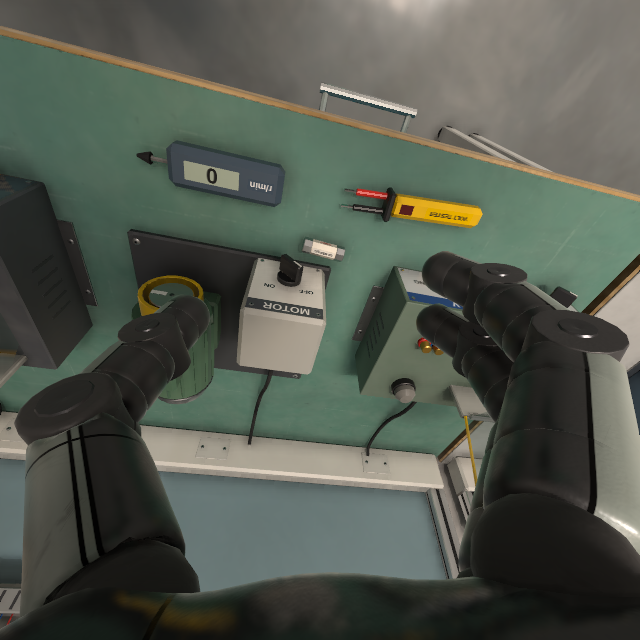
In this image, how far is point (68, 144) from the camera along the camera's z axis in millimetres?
351

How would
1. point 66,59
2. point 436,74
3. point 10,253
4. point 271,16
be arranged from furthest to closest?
point 436,74
point 271,16
point 10,253
point 66,59

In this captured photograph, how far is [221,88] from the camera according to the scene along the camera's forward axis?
32.4cm

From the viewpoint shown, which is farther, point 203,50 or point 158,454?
point 203,50

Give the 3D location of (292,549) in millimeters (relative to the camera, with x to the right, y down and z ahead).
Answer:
(-57, 476, 641)

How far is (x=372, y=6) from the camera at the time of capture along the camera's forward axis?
84.6 centimetres

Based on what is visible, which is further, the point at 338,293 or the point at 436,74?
the point at 436,74

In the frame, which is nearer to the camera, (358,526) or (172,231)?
(172,231)

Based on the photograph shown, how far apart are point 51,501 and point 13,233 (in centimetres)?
43.5

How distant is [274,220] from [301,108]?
0.130 meters

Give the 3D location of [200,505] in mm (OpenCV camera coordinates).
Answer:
(-257, 398, 664)

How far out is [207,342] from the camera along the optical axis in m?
0.415

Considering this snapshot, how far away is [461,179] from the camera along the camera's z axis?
381mm

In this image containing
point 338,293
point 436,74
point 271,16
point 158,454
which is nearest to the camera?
point 338,293

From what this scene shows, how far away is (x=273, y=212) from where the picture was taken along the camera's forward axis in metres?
0.405

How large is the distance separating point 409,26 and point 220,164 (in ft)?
3.018

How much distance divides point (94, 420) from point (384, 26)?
1193 millimetres

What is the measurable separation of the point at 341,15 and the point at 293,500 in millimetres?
1274

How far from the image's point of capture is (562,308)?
7.8 cm

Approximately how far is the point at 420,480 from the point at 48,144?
36.50 inches

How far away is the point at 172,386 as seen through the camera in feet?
1.290

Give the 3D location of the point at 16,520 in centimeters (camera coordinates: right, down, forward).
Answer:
(-57.1, 37.7, 58.1)

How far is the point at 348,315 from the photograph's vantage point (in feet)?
1.712
